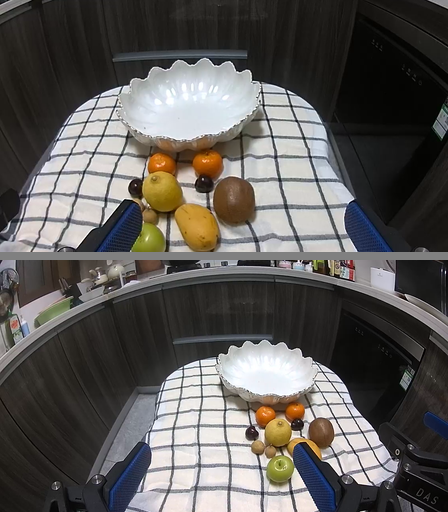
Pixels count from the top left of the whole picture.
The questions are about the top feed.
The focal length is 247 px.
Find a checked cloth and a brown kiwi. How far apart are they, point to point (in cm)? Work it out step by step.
Checked cloth: pixel (278, 213), depth: about 33.9 cm
Brown kiwi: pixel (233, 200), depth: about 30.6 cm
Difference across the image: about 7.1 cm
Depth difference = 33.9 - 30.6 = 3.3 cm
Total distance = sqrt(difference across the image^2 + depth difference^2) = sqrt(7.1^2 + 3.3^2) = 7.8 cm
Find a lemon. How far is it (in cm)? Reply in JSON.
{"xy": [162, 192], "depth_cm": 30.0}
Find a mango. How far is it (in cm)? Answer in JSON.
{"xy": [197, 226], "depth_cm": 28.1}
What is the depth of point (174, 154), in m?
0.428
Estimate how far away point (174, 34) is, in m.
0.894
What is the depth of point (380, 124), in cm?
67.7
